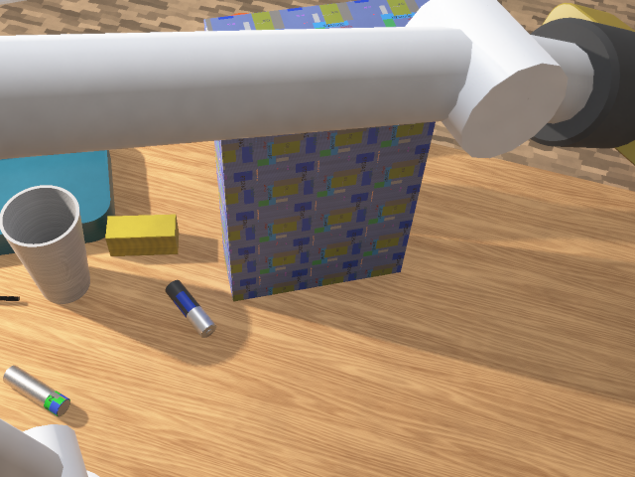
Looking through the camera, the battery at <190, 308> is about 75.7 centimeters away.
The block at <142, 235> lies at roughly 78.9 centimeters from the camera.
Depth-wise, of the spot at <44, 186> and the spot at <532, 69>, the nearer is the spot at <532, 69>.
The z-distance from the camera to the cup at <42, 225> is 75.1 centimeters.
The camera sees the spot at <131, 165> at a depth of 88.8 centimeters.
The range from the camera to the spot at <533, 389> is 74.3 centimeters.
